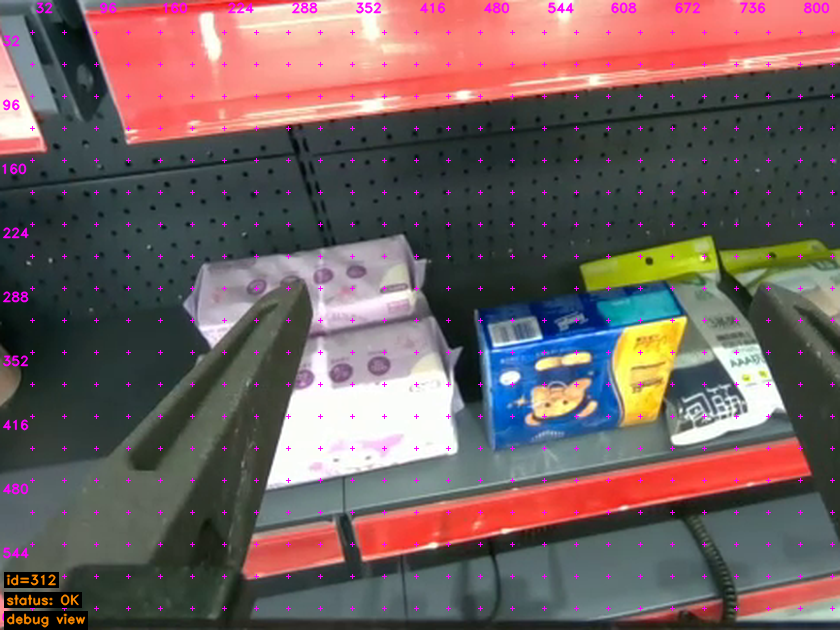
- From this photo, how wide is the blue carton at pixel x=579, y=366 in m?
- The blue carton at pixel x=579, y=366: about 0.165 m.
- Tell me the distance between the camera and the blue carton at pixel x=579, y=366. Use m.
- Maybe 0.463 m.
